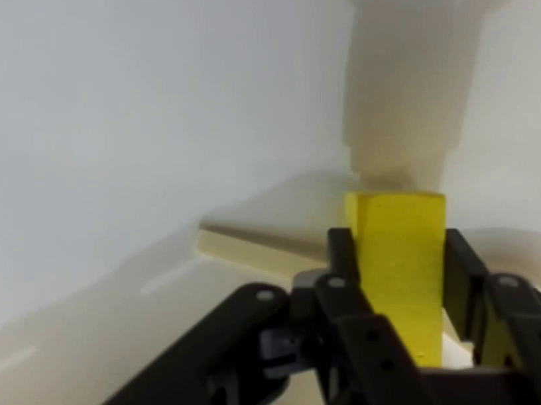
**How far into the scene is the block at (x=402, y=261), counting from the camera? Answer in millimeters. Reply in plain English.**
The camera is separated from the block at (x=402, y=261) by 154 millimeters.

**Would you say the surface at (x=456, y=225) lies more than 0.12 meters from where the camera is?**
Yep.

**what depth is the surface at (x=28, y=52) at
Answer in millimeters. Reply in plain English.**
The surface at (x=28, y=52) lies at roughly 189 millimeters from the camera.

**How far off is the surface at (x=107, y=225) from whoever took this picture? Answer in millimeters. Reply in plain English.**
The distance between the lens and the surface at (x=107, y=225) is 198 millimeters.

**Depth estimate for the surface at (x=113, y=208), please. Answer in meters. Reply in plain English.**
The range from the camera to the surface at (x=113, y=208) is 0.197 meters.

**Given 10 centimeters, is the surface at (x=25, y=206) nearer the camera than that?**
Nope.

